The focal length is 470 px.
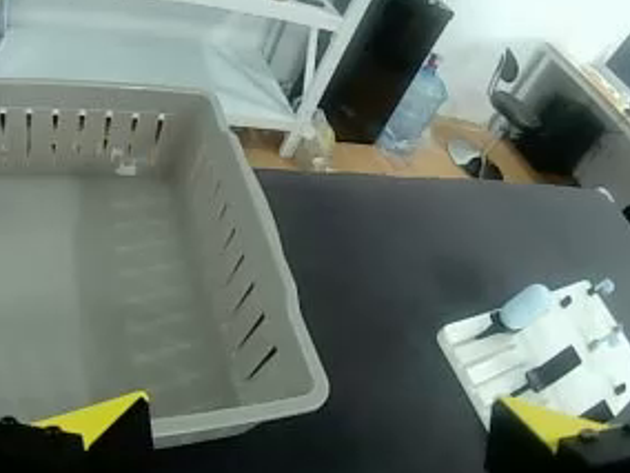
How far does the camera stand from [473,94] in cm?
243.1

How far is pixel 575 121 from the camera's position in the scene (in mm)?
2407

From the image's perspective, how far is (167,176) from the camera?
35.7 centimetres

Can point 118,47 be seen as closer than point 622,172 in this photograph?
Yes

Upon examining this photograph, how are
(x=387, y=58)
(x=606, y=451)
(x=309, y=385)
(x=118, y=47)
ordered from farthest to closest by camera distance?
(x=387, y=58)
(x=118, y=47)
(x=309, y=385)
(x=606, y=451)

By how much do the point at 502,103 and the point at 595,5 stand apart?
100.2cm

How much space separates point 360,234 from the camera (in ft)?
1.342

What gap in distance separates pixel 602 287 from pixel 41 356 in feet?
1.889

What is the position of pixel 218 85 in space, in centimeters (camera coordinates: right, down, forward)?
(-34.7, -54.0, 159.0)

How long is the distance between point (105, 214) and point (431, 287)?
27.5 centimetres

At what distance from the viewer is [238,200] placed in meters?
0.279

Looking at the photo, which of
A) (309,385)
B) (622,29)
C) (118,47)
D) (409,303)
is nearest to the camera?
(309,385)

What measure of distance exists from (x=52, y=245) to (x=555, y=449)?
1.003ft

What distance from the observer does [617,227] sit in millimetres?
733

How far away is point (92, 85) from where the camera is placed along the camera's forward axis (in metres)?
0.288

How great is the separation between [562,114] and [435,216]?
2.507 metres

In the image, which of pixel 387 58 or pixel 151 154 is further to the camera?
pixel 387 58

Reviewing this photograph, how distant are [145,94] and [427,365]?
0.944 feet

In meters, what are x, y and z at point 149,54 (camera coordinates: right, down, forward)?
(-0.607, -0.665, 1.546)

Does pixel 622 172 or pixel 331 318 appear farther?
pixel 622 172

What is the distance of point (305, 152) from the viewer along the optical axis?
1.717m

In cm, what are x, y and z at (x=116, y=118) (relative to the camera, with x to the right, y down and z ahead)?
(-14.4, -8.5, 31.1)

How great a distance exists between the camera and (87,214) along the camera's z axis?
309 mm
